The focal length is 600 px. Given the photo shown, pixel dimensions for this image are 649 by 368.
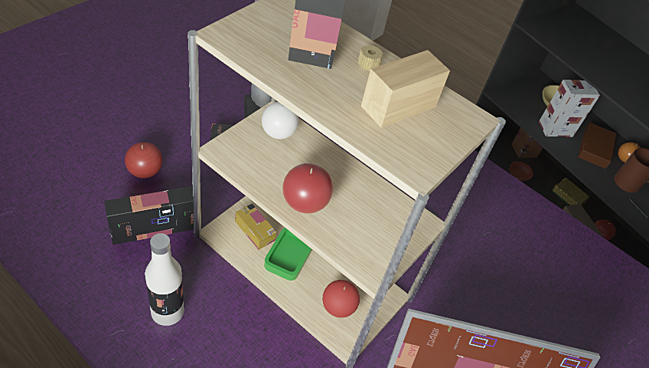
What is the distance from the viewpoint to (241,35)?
0.871m

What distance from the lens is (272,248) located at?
47.45 inches

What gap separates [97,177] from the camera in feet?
4.255

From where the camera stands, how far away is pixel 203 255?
3.973 ft

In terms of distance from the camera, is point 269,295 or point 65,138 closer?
point 269,295

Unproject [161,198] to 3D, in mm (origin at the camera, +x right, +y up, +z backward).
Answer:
(-317, -29, -1167)

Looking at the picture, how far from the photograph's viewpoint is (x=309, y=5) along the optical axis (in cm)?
77.9

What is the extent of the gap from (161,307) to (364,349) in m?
0.383

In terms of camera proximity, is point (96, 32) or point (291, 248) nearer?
point (291, 248)

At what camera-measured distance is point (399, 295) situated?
1203mm

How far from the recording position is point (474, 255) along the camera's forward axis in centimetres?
131.2

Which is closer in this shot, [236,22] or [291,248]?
[236,22]

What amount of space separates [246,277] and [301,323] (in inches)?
5.79

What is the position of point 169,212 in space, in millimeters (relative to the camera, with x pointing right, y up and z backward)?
(-305, -56, -1178)

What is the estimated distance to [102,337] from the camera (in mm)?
1072

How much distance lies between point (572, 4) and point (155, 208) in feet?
4.692

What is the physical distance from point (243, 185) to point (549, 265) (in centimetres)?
73.1
